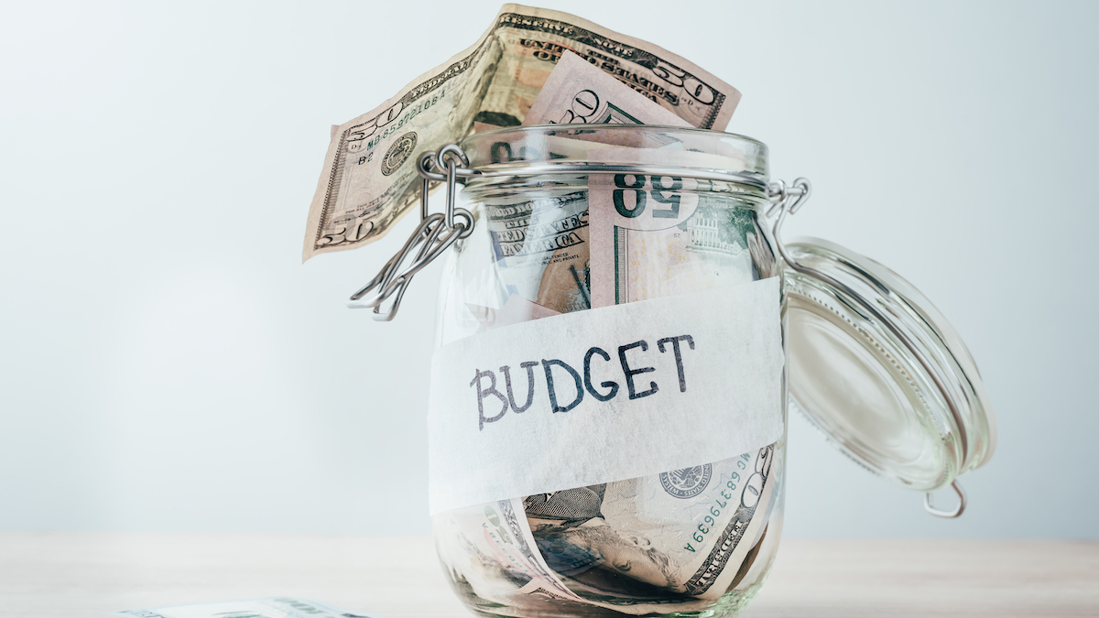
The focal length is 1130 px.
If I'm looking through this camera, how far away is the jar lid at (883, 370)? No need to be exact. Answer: I'd say 41 cm.
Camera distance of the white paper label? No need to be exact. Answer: About 33 cm.
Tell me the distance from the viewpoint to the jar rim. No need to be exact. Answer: About 34 cm.
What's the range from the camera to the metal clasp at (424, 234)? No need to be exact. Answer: The depth is 37 cm.
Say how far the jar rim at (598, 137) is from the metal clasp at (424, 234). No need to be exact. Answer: About 7 cm, straight-line.
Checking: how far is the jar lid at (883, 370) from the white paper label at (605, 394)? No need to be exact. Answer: Roughly 13 cm.
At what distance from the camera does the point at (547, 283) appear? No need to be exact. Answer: It's about 34 cm away.
